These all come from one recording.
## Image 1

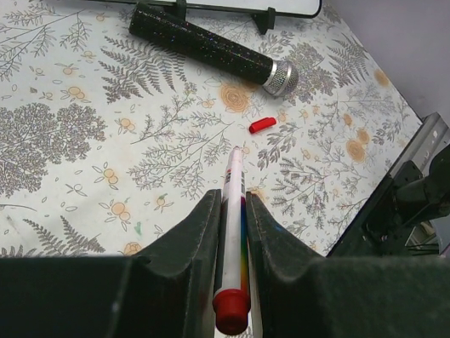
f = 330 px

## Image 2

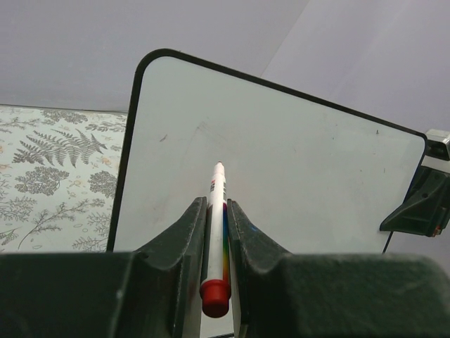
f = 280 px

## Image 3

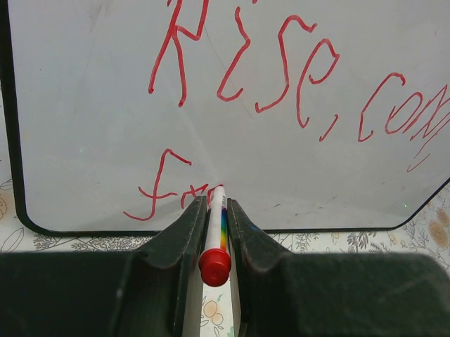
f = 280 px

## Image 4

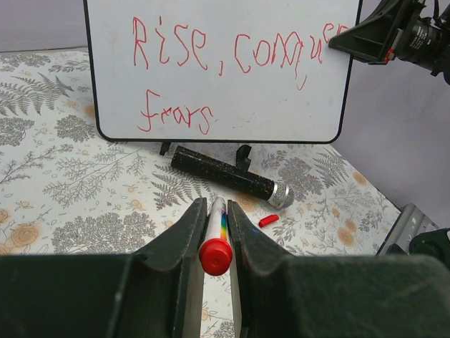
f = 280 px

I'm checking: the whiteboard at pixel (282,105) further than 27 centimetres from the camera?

yes

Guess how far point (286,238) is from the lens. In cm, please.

49.2 centimetres

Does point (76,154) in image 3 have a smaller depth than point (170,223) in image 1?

yes

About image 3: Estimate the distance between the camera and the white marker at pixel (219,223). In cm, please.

11.4 centimetres

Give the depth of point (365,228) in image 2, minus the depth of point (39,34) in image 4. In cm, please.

-15.3 centimetres

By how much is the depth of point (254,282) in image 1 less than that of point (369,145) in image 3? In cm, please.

15.7 centimetres

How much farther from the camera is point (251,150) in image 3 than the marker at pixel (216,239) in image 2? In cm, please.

9.0 centimetres

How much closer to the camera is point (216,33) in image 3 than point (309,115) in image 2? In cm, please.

14.7 centimetres

